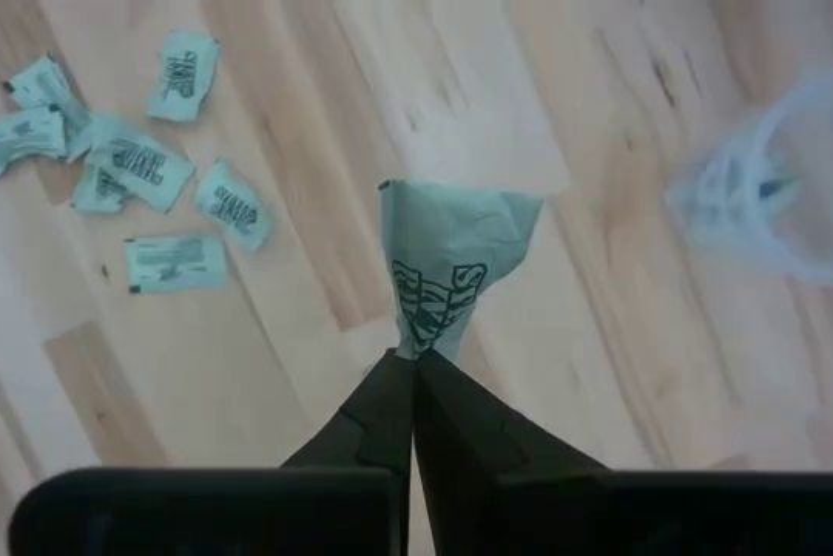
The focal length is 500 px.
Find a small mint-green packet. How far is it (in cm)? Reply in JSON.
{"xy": [192, 51], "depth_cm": 29.9}
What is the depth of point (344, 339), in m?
0.316
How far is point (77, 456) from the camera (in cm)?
31.5
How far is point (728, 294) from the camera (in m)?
0.324
